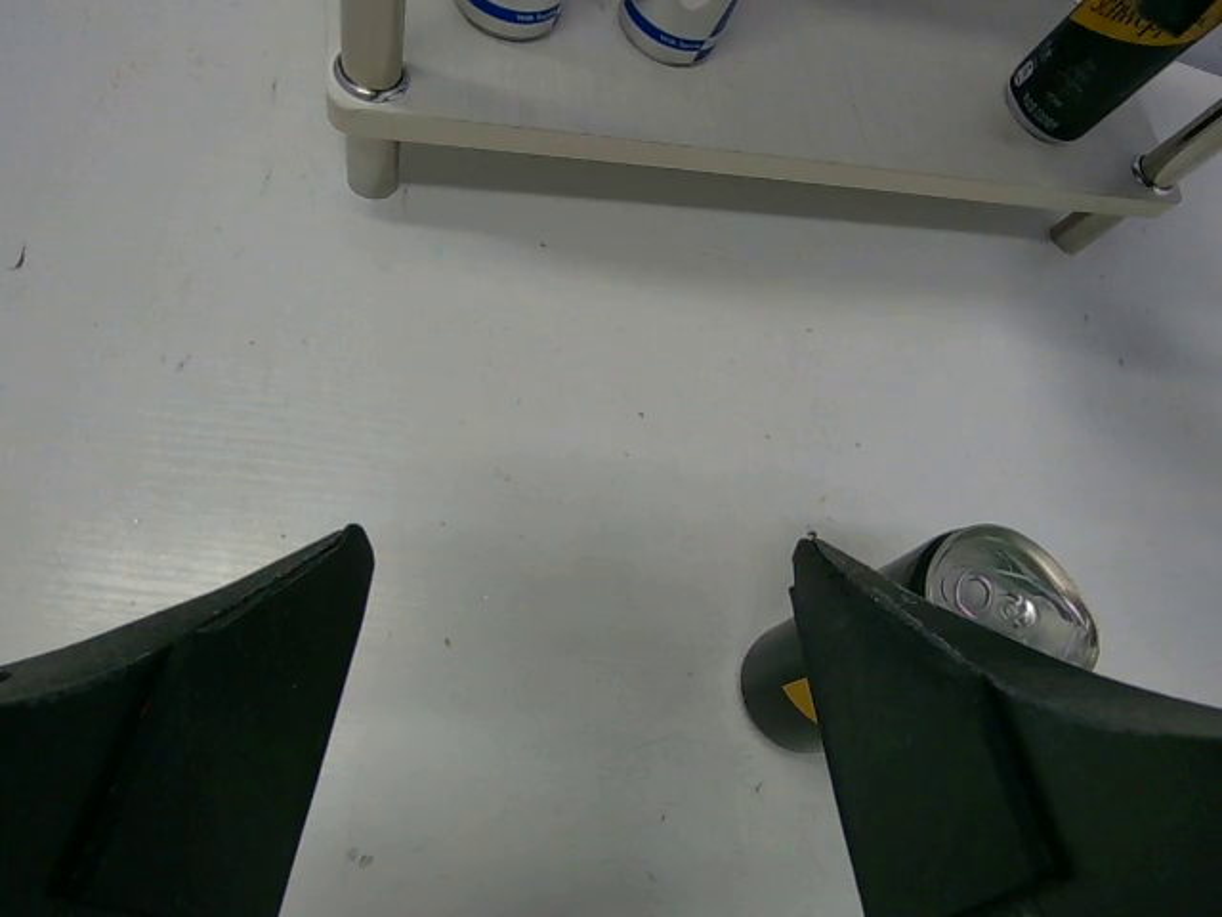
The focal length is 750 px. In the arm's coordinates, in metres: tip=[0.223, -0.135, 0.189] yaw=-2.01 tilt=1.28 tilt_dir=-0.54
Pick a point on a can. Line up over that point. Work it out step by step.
Can: pixel (676, 33)
Going straight down, the gripper lands at: (457, 661)
Error right in the picture ≈ 0.067 m
Error up in the picture ≈ 0.283 m
Picture right, in the arm's axes = (cos(yaw), sin(yaw)) = (cos(-2.01), sin(-2.01)) = (-0.425, -0.905)
Picture up, in the arm's axes = (-sin(yaw), cos(yaw)) = (0.905, -0.425)
Move = error right × picture right + error up × picture up = 0.067 × (-0.425, -0.905) + 0.283 × (0.905, -0.425) = (0.228, -0.181) m
Target = tip + move = (0.223, -0.135) + (0.228, -0.181) = (0.451, -0.316) m
Length of the move = √(0.228² + (-0.181)²) = 0.291 m
Lined up to begin with (within 0.02 m)? 0.291 ≥ 0.02, so no
